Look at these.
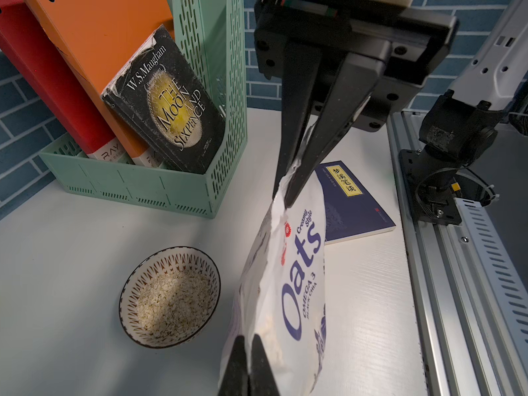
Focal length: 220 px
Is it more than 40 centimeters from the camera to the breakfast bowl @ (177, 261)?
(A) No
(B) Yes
A
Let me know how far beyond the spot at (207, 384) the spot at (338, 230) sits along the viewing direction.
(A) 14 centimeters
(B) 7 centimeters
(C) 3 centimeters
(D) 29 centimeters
A
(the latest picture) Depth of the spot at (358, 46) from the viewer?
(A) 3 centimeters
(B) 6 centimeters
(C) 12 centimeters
C
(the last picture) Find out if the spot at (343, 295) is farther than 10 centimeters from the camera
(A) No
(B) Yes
B
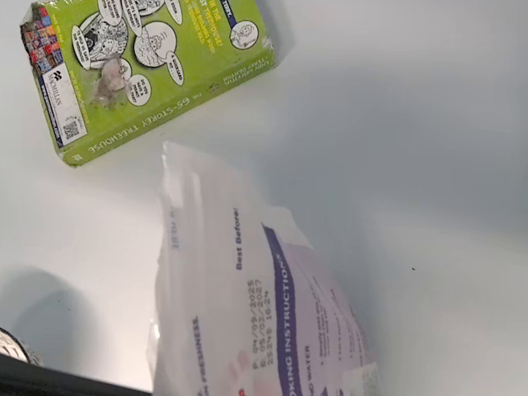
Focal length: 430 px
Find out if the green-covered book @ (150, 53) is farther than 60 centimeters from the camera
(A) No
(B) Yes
A
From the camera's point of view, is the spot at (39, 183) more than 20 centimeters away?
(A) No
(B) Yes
B
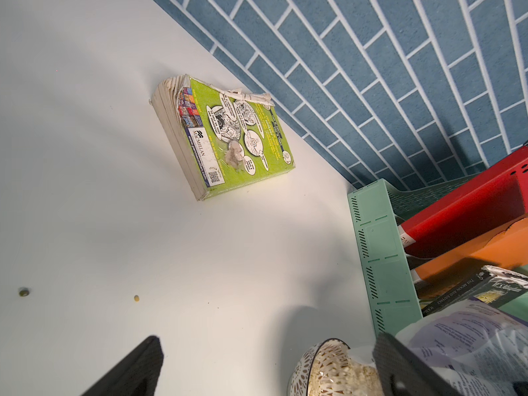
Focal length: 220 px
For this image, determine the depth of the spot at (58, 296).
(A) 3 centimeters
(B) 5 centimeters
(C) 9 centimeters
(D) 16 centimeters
D
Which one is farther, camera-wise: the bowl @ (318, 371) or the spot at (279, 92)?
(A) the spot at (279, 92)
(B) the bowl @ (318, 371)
A
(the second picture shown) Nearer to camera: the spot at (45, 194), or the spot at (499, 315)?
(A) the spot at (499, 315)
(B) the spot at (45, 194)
A
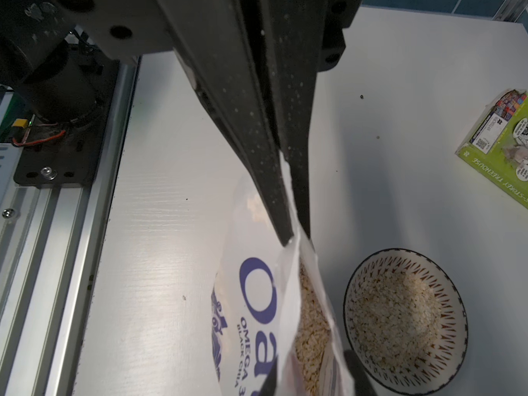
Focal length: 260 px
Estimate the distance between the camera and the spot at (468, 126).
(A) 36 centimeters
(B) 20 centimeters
A
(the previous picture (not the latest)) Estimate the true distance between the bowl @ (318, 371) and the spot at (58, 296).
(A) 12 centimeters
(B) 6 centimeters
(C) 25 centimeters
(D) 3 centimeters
C
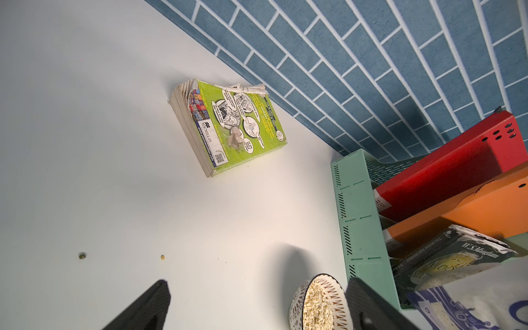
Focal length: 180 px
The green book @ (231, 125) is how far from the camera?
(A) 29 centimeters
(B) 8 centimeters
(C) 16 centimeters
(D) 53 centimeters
A
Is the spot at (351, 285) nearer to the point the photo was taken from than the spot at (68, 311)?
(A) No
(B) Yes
B
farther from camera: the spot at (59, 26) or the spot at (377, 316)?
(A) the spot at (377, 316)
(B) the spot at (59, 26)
B
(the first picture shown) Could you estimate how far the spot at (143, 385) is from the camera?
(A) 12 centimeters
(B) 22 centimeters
B
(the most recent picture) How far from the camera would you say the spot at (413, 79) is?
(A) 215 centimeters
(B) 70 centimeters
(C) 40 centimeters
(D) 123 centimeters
C
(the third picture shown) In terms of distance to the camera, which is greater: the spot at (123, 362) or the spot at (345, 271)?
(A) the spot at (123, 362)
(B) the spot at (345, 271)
B
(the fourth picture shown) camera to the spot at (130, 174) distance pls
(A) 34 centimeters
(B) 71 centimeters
A
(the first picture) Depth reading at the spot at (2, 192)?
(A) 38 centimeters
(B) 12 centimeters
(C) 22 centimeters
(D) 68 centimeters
A
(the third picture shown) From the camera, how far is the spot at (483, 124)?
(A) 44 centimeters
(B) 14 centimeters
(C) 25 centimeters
A
